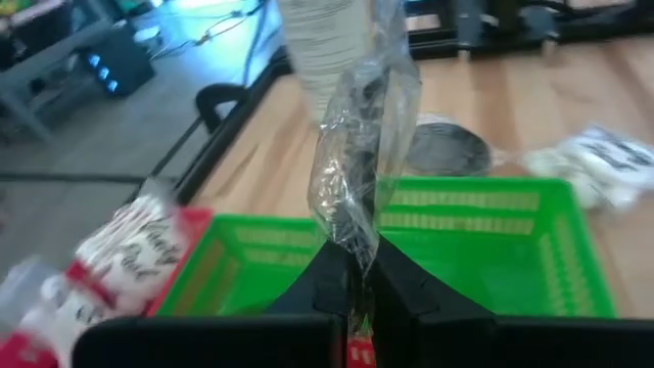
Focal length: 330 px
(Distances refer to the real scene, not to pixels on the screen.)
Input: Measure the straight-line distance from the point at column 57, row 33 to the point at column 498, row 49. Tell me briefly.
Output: 388 centimetres
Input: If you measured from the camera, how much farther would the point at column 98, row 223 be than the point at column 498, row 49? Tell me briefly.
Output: Just about 136 centimetres.
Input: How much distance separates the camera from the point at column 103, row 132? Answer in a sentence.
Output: The point at column 103, row 132 sits about 266 centimetres away.
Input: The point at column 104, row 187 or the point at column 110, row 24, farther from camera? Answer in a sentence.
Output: That's the point at column 110, row 24.
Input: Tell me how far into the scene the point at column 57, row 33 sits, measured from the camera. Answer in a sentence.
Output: I'd say 297 centimetres.
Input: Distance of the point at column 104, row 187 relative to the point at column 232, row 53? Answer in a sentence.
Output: My estimate is 182 centimetres.
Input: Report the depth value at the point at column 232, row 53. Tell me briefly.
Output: Somewhere near 324 centimetres.
